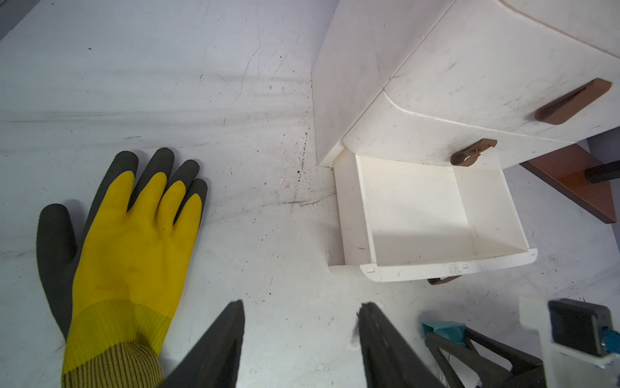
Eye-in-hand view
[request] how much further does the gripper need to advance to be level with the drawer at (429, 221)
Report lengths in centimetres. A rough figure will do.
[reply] 23
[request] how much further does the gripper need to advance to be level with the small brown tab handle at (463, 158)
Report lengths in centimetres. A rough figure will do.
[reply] 17
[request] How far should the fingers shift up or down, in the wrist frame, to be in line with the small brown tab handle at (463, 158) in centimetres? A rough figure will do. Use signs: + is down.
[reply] -1
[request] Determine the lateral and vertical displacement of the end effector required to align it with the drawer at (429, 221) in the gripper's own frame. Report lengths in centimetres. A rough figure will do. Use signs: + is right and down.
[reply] 20, 11
